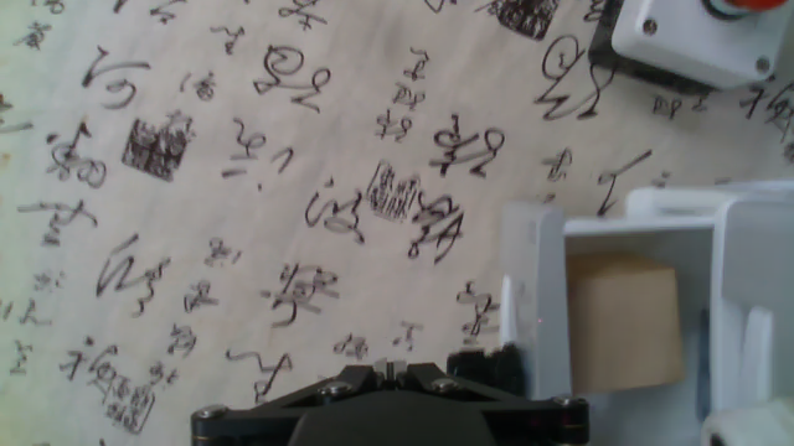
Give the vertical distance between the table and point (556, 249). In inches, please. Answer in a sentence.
It's 3.4 inches up.

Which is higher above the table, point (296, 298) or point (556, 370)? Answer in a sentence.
It's point (556, 370).

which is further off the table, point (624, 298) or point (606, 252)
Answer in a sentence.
Point (624, 298) is higher.

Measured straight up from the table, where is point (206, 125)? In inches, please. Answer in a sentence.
It's 0.0 inches up.

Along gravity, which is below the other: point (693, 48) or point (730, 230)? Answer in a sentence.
It's point (693, 48).

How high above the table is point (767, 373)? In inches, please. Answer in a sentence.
It's 5.1 inches up.

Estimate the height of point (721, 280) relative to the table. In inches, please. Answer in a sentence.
Its height is 3.8 inches.

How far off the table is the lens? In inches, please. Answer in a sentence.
The camera is at 12.4 inches.

